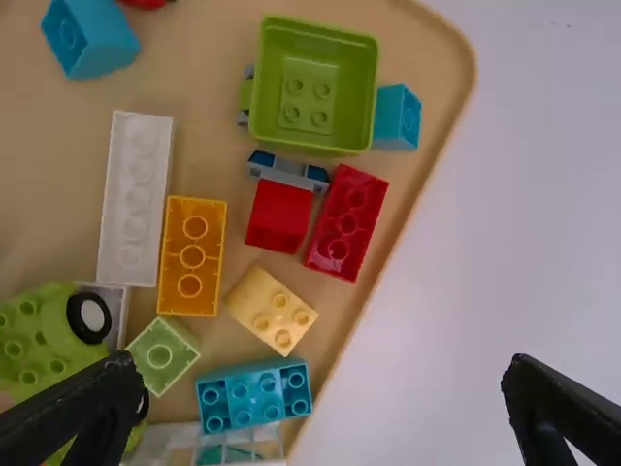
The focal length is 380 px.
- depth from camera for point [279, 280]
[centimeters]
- 24.1 cm
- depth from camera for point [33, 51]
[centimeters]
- 21.6 cm
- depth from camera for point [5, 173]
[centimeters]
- 21.4 cm
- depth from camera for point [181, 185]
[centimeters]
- 23.0 cm
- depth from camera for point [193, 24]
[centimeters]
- 23.1 cm
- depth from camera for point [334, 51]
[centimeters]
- 21.3 cm
